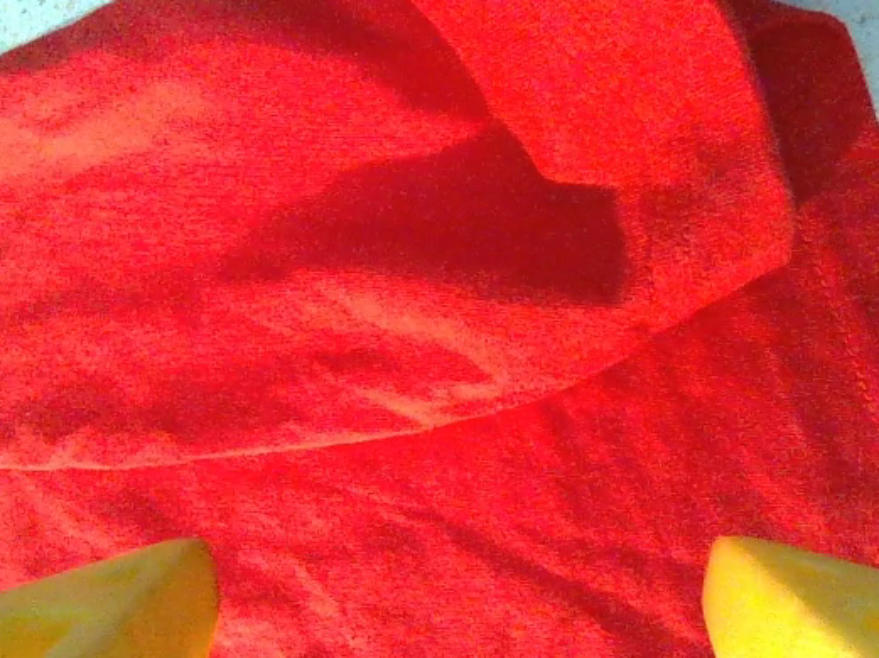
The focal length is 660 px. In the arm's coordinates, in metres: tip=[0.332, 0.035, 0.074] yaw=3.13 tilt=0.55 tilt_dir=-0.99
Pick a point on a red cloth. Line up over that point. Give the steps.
Red cloth: pixel (456, 269)
Where the gripper would land: (545, 476)
Error right in the image ≈ -0.014 m
Error up in the image ≈ 0.046 m
Image right, in the arm's axes = (cos(yaw), sin(yaw)) = (cos(3.13), sin(3.13)) = (-1.000, 0.012)
Image up, in the arm's axes = (-sin(yaw), cos(yaw)) = (-0.012, -1.000)
Move = error right · image right + error up · image up = -0.014 · (-1.000, 0.012) + 0.046 · (-0.012, -1.000) = (0.013, -0.046) m
Goal = tip + move = (0.332, 0.035) + (0.013, -0.046) = (0.345, -0.011) m
Distance to move = √(0.013² + (-0.046)²) = 0.048 m
Already lined up (within 0.02 m)? 0.048 ≥ 0.02, so no
